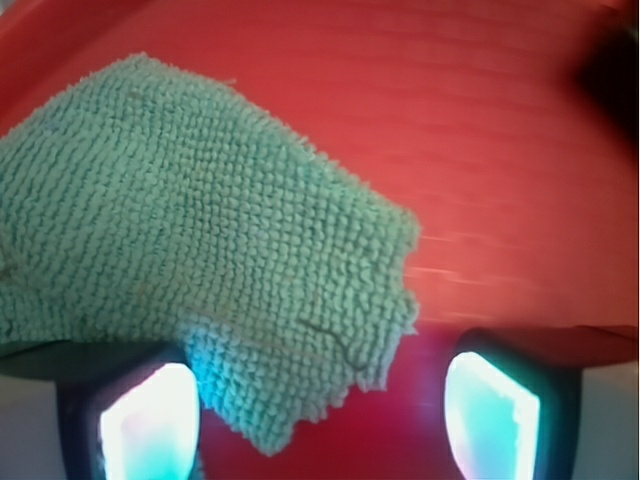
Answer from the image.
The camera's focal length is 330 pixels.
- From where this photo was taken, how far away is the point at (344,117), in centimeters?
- 9 cm from the camera.
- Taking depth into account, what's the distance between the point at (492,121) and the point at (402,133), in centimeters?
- Roughly 3 cm in a straight line.
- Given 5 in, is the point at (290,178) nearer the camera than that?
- Yes
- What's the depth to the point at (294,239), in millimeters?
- Depth: 87 mm.
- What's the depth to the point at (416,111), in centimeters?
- Depth: 9 cm.
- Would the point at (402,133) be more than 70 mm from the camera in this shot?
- Yes
